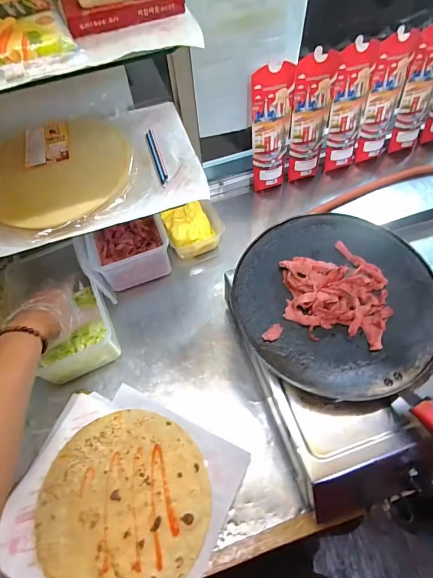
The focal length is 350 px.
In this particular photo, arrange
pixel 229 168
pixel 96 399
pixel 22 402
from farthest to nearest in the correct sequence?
pixel 229 168 → pixel 96 399 → pixel 22 402

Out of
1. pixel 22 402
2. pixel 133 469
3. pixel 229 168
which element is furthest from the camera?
pixel 229 168

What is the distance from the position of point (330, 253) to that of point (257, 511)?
0.405 meters

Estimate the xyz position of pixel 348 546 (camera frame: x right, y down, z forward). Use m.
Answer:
(0.468, 0.911, 1.253)

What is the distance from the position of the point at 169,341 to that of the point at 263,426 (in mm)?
226

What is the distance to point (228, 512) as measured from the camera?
520 millimetres

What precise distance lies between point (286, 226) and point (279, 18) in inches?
13.73

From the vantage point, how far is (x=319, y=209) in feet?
2.603

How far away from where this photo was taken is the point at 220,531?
1.674 feet

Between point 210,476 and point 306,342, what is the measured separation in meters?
0.254

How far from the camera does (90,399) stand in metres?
0.613

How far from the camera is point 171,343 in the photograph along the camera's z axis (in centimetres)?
66.3

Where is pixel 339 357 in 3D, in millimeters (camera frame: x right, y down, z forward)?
(168, 94, 486)

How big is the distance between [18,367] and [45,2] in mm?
403

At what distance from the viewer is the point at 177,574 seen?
0.485m

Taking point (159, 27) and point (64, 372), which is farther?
point (64, 372)

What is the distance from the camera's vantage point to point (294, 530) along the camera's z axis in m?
0.504

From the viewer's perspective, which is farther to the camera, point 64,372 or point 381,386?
point 64,372

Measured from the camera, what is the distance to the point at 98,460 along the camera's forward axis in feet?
1.851

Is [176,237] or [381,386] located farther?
[176,237]

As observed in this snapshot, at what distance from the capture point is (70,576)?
0.489m

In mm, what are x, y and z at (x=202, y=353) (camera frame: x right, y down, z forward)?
(-25, 118, 649)

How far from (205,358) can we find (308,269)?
0.812 feet
